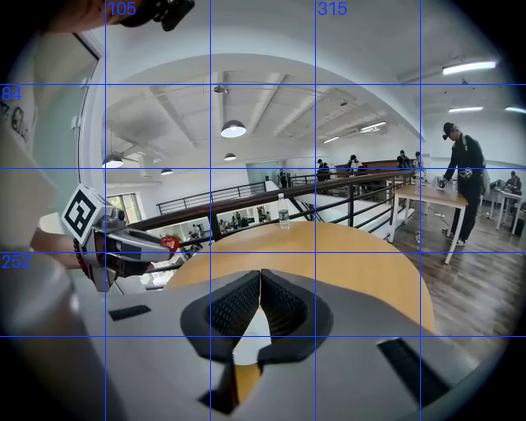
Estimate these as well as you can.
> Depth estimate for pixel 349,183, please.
Maybe 1.01 metres.
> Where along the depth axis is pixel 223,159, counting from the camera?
5.54 metres, roughly.
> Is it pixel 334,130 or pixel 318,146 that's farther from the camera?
Farther: pixel 318,146
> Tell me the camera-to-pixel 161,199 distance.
4.97 metres or so.
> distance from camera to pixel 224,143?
5.44 metres from the camera.
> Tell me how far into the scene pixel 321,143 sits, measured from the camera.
The depth is 6.56 metres.
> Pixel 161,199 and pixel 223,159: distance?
Close to 3.58 metres.
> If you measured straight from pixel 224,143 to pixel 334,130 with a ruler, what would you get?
Approximately 5.66 metres.
